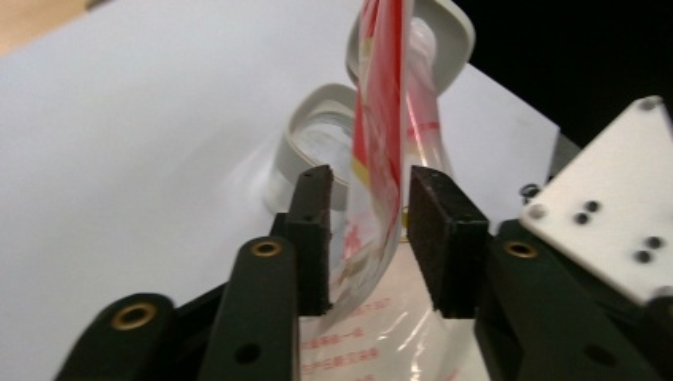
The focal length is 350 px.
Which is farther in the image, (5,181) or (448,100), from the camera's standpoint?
(448,100)

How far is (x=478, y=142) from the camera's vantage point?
41.7 cm

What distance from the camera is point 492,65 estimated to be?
3.992ft

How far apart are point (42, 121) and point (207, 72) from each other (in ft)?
0.46

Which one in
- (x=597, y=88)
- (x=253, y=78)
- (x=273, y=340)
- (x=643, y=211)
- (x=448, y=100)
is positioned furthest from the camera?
(x=597, y=88)

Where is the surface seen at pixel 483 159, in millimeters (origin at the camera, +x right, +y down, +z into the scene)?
(174, -37, 407)

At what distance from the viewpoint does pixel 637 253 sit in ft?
0.41

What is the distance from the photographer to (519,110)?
0.47 m

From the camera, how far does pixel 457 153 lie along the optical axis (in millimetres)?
399

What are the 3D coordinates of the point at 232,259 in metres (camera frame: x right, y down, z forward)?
(-0.082, 0.054, 0.271)

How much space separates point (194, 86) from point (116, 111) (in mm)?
71

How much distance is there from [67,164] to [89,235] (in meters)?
0.06

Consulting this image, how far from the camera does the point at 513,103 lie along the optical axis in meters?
0.47

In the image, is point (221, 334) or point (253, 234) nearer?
point (221, 334)

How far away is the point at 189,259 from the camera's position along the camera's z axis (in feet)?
0.86

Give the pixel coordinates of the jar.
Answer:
[318, 138]

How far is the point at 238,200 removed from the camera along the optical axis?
0.964 ft

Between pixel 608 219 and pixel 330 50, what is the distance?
34.7 cm
